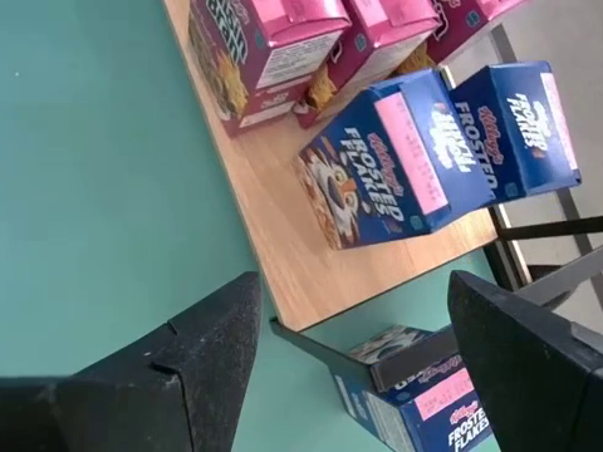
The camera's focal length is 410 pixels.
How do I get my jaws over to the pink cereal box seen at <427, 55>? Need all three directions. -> 1.9 inches to the right, 2.6 inches up and 7.0 inches forward.
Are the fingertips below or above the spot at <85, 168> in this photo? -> Below.
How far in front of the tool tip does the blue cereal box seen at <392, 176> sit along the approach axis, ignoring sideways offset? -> 3.9 inches.
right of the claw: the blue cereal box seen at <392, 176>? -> Yes.
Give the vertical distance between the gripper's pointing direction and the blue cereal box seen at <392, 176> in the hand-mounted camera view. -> 0.4 inches up.
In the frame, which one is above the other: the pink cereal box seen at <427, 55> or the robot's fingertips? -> The pink cereal box seen at <427, 55>.
